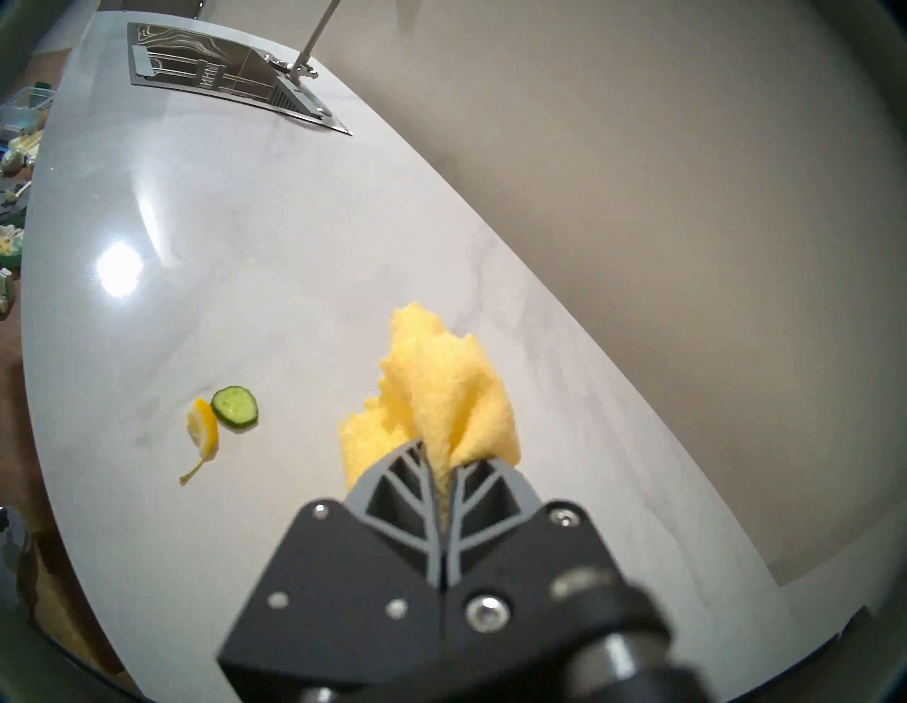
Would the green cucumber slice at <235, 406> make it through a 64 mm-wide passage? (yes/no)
yes

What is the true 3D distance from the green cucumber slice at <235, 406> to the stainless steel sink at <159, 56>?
748 mm

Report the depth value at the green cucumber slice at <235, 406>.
211 mm

